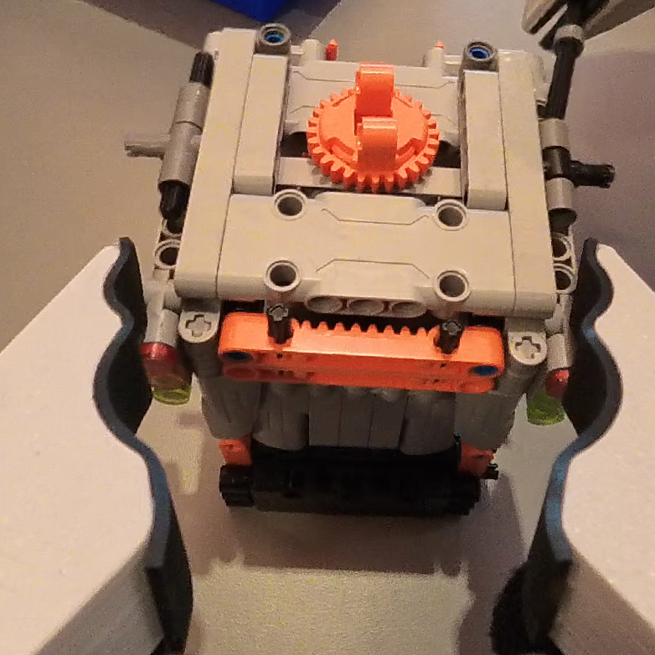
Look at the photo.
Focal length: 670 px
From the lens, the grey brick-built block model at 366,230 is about 0.132 meters away.
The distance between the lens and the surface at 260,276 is 0.127 meters.
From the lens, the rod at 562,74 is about 0.152 meters away.
